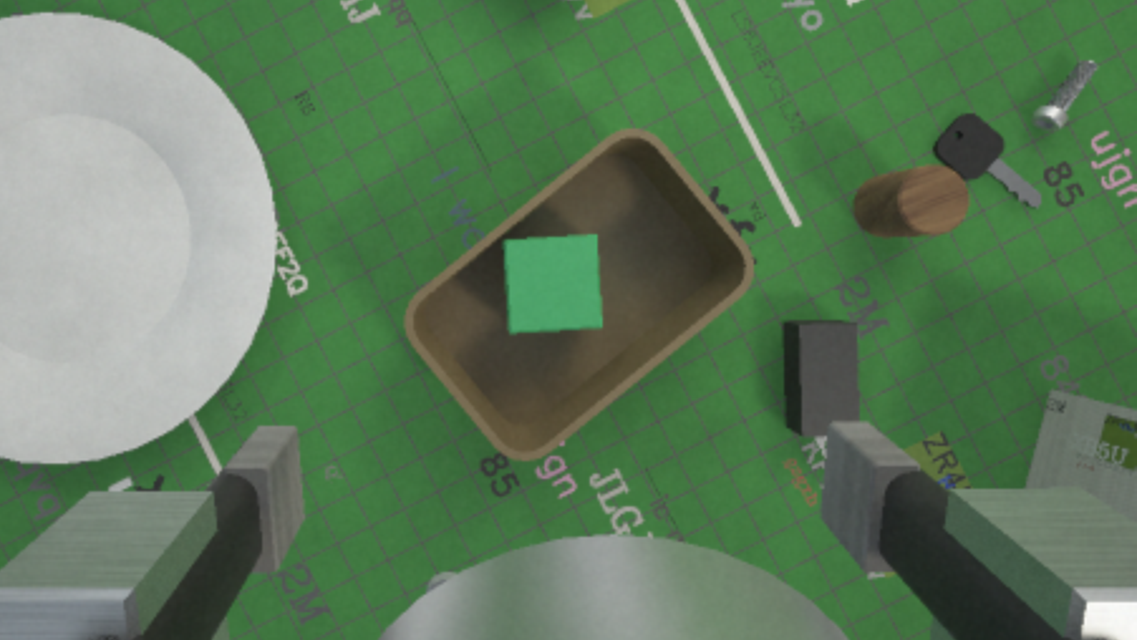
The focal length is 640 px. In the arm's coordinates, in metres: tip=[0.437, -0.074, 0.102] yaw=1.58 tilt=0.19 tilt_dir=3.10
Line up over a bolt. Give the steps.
Bolt: pixel (1062, 99)
Going straight down, the gripper lands at: (526, 348)
Gap right in the picture ≈ 0.246 m
Gap up in the picture ≈ 0.113 m
Picture right, in the arm's axes = (cos(yaw), sin(yaw)) = (cos(1.58), sin(1.58)) = (-0.009, 1.000)
Picture up, in the arm's axes = (-sin(yaw), cos(yaw)) = (-1.000, -0.009)
Move = gap right × picture right + gap up × picture up = 0.246 × (-0.009, 1.000) + 0.113 × (-1.000, -0.009) = (-0.115, 0.245) m
Target = tip + move = (0.437, -0.074) + (-0.115, 0.245) = (0.322, 0.171) m
Length of the move = √((-0.115)² + 0.245²) = 0.271 m
Already lined up (within 0.02 m)? 0.271 ≥ 0.02, so no
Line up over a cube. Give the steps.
Cube: pixel (553, 283)
Going straight down, the gripper lands at: (526, 348)
Gap right in the picture ≈ 0.010 m
Gap up in the picture ≈ 0.033 m
Picture right, in the arm's axes = (cos(yaw), sin(yaw)) = (cos(1.58), sin(1.58)) = (-0.009, 1.000)
Picture up, in the arm's axes = (-sin(yaw), cos(yaw)) = (-1.000, -0.009)
Move = gap right × picture right + gap up × picture up = 0.010 × (-0.009, 1.000) + 0.033 × (-1.000, -0.009) = (-0.033, 0.010) m
Target = tip + move = (0.437, -0.074) + (-0.033, 0.010) = (0.404, -0.064) m
Length of the move = √((-0.033)² + 0.010²) = 0.034 m
Already lined up (within 0.02 m)? 0.034 ≥ 0.02, so no
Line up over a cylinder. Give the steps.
Cylinder: pixel (911, 202)
Going straight down, the gripper lands at: (526, 348)
Gap right in the picture ≈ 0.160 m
Gap up in the picture ≈ 0.065 m
Picture right, in the arm's axes = (cos(yaw), sin(yaw)) = (cos(1.58), sin(1.58)) = (-0.009, 1.000)
Picture up, in the arm's axes = (-sin(yaw), cos(yaw)) = (-1.000, -0.009)
Move = gap right × picture right + gap up × picture up = 0.160 × (-0.009, 1.000) + 0.065 × (-1.000, -0.009) = (-0.066, 0.159) m
Target = tip + move = (0.437, -0.074) + (-0.066, 0.159) = (0.371, 0.085) m
Length of the move = √((-0.066)² + 0.159²) = 0.172 m
Already lined up (within 0.02 m)? 0.172 ≥ 0.02, so no
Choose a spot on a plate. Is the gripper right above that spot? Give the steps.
Plate: pixel (56, 238)
Going straight down, the gripper lands at: (526, 348)
Gap right in the picture ≈ -0.223 m
Gap up in the picture ≈ 0.055 m
Picture right, in the arm's axes = (cos(yaw), sin(yaw)) = (cos(1.58), sin(1.58)) = (-0.009, 1.000)
Picture up, in the arm's axes = (-sin(yaw), cos(yaw)) = (-1.000, -0.009)
Move = gap right × picture right + gap up × picture up = -0.223 × (-0.009, 1.000) + 0.055 × (-1.000, -0.009) = (-0.053, -0.223) m
Target = tip + move = (0.437, -0.074) + (-0.053, -0.223) = (0.384, -0.297) m
Length of the move = √((-0.053)² + (-0.223)²) = 0.229 m
Lined up (within 0.02 m)? 0.229 ≥ 0.02, so no
